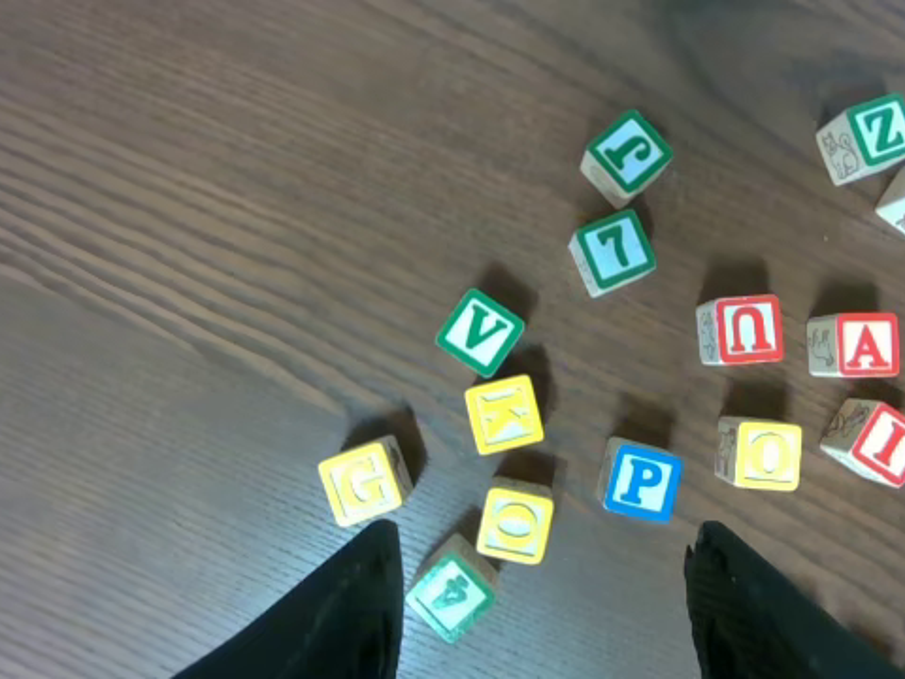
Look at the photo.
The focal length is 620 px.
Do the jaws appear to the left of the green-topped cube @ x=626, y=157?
yep

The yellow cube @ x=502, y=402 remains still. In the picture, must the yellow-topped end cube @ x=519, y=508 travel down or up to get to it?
up

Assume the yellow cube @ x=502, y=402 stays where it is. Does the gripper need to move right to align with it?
nope

